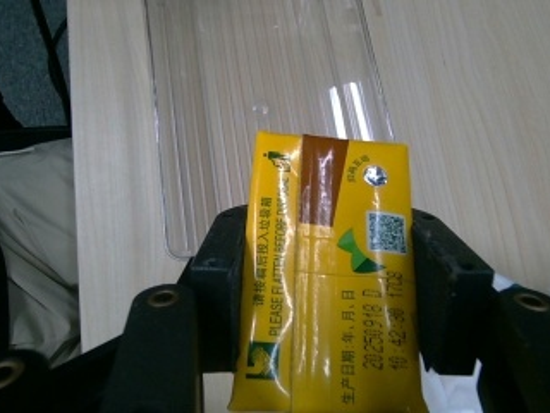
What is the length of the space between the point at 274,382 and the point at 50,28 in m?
1.238

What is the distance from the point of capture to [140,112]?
1.035 feet

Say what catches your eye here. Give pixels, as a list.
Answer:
- yellow carton (332, 276)

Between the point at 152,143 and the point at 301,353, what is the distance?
0.887 ft

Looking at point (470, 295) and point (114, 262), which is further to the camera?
point (114, 262)

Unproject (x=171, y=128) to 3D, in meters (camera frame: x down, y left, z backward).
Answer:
(-0.066, 0.087, -0.316)

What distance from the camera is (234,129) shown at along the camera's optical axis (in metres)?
0.323

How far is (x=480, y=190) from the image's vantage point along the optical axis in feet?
1.084

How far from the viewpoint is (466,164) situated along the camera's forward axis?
33.5cm

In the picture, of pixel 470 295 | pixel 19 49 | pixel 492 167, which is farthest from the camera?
pixel 19 49

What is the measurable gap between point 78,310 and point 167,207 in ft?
0.560

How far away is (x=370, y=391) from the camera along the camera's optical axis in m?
0.072

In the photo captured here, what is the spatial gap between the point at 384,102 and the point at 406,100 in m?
0.022

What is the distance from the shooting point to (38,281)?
0.366m

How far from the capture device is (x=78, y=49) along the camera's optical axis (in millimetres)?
323

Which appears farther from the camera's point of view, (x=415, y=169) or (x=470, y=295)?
(x=415, y=169)

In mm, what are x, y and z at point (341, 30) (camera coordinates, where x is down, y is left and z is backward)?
(-170, -64, -357)

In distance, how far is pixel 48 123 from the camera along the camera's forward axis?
3.102ft
